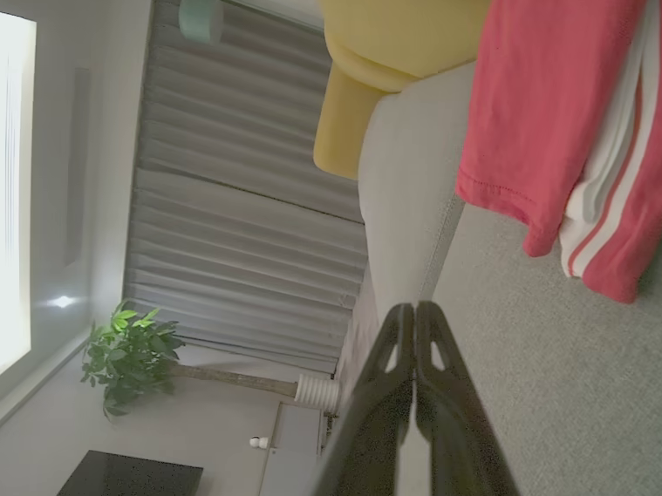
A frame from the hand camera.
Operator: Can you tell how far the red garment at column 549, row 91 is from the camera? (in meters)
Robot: 0.205 meters or so.
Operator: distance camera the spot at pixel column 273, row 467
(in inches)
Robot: Approximately 105.9 inches.
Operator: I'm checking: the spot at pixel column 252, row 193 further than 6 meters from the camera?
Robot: no
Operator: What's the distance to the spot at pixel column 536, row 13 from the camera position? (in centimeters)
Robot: The camera is 20.0 centimeters from the spot at pixel column 536, row 13.
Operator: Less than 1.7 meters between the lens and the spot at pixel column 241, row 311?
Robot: no
